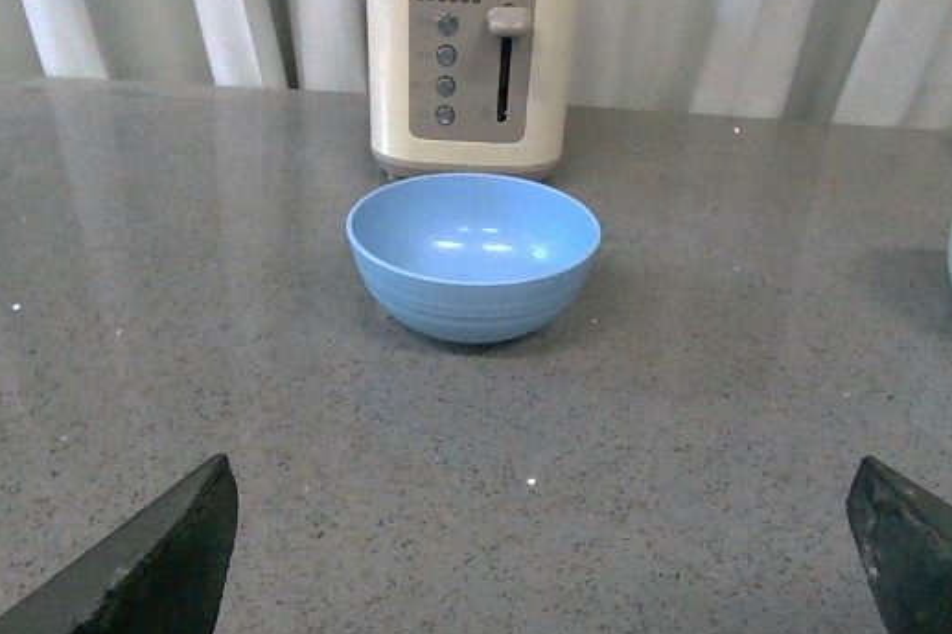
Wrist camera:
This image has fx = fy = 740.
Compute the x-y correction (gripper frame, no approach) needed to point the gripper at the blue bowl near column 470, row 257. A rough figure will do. 1 cm to the left, 12 cm down
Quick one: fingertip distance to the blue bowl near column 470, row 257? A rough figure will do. approx. 35 cm
